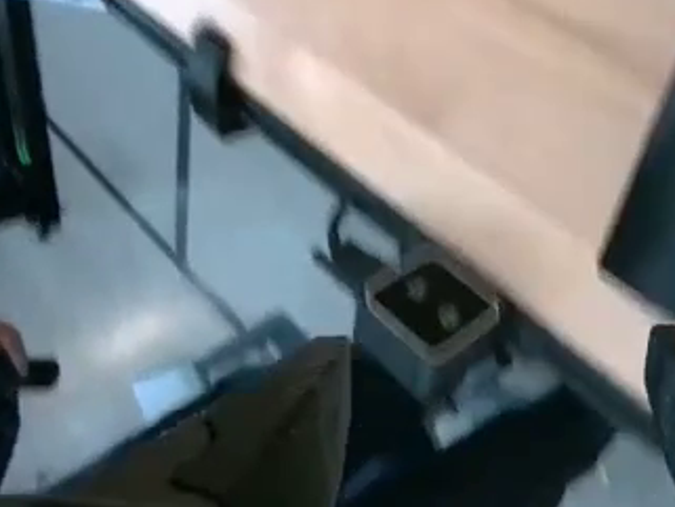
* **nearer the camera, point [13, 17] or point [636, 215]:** point [636, 215]
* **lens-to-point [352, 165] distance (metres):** 0.327
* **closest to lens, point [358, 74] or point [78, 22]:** point [358, 74]
